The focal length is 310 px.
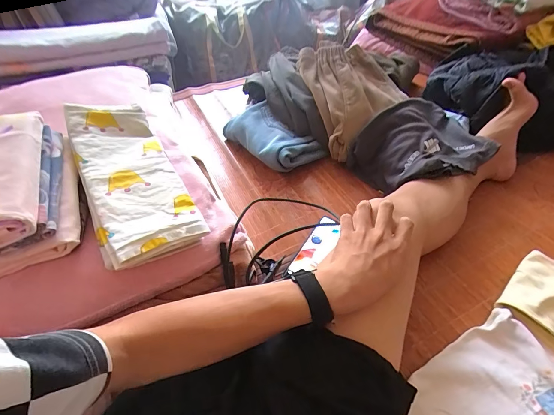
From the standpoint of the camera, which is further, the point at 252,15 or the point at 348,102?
the point at 252,15

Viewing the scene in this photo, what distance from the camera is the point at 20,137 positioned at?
42.1 centimetres

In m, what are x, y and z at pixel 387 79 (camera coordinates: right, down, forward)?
(0.279, -0.323, 0.793)

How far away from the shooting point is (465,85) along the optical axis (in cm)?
80.9

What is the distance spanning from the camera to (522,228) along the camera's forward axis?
25.56 inches

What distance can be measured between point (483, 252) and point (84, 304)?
682 mm

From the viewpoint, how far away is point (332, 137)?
73.1 centimetres

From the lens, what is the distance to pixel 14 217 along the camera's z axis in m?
0.35

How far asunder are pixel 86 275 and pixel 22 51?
0.78 metres

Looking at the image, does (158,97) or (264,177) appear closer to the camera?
(264,177)

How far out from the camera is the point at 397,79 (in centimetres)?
93.7

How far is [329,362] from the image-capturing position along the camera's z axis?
1.196 ft

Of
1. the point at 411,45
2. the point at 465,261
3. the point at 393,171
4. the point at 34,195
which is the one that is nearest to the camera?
the point at 34,195

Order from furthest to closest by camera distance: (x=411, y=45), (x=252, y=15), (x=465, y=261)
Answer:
1. (x=252, y=15)
2. (x=411, y=45)
3. (x=465, y=261)

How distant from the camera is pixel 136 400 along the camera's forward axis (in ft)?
1.30

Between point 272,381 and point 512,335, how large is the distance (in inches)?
14.73

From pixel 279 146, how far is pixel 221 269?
0.34m

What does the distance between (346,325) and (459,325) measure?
0.839ft

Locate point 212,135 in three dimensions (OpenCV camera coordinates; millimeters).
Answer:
(-179, -199, 865)

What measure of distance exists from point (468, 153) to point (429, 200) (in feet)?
0.67

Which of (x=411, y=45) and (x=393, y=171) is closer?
(x=393, y=171)

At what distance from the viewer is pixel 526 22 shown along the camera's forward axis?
954 millimetres

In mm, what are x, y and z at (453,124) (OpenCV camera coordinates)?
(435, -203, 771)
